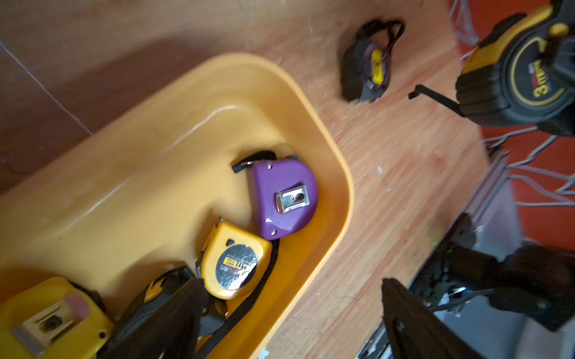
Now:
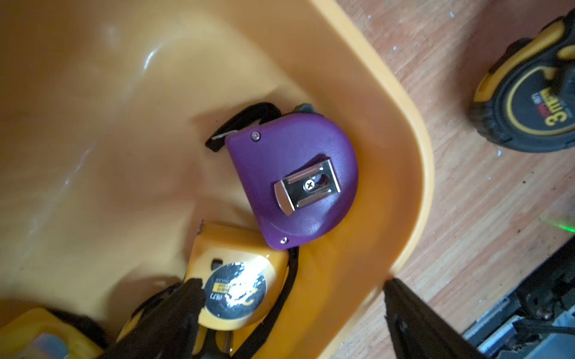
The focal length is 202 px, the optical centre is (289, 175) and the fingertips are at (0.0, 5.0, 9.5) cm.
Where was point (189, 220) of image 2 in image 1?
[204, 217]
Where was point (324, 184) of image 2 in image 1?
[301, 199]
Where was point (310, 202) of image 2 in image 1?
[292, 208]
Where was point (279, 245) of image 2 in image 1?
[270, 236]
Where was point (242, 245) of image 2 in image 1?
[247, 233]
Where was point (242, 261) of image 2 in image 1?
[246, 244]
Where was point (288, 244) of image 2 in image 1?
[275, 235]
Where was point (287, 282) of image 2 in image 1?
[269, 266]
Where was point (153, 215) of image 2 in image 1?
[180, 210]
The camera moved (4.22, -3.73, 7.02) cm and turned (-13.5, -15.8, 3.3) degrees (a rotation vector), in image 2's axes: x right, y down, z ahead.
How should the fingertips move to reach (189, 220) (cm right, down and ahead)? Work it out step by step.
Same point in image 1: (204, 217)
Lens distortion: small
Corrected for the turn = (204, 217) rotated by (13.5, 15.8, -3.3) degrees = (266, 170)
Shift in x = 266 - 189 = 77 px
Pixels from centre = 266 - 289 = -23 px
Depth = (focal length × move right - pixels from centre × move ahead) / shift = (202 × 4.22 - (-23) × 7.02) / 77 = (852.44 - (-161.46)) / 77 = 1013.9 / 77 = 13.2 cm
Right of the camera = (x - centre x) × depth / focal length = (189 - 289) × 13.2 / 202 = -6.5 cm
Down from the camera = (y - centre y) × depth / focal length = (220 - 175) × 13.2 / 202 = 2.9 cm
Offset = (right, down, depth) - fingertips = (-6.5, 2.9, 13.2) - (0.0, 5.0, 9.5) = (-6.5, -2.1, 3.7) cm
Would closing now pinch that exact spot? no
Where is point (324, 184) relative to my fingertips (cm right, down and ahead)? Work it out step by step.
Same point in image 1: (301, 199)
Lens distortion: small
Corrected for the turn = (301, 199) rotated by (13.5, 15.8, -3.3) degrees = (360, 148)
Shift in x = 360 - 324 = 36 px
Pixels from centre = 360 - 289 = 71 px
Depth = (focal length × move right - pixels from centre × move ahead) / shift = (202 × 4.22 - 71 × 7.02) / 36 = (852.44 - 498.42) / 36 = 354.02 / 36 = 9.8 cm
Right of the camera = (x - centre x) × depth / focal length = (324 - 289) × 9.8 / 202 = 1.7 cm
Down from the camera = (y - centre y) × depth / focal length = (184 - 175) × 9.8 / 202 = 0.4 cm
Offset = (right, down, depth) - fingertips = (1.7, 0.4, 9.8) - (0.0, 5.0, 9.5) = (1.7, -4.6, 0.3) cm
Would closing now pinch that exact spot? no
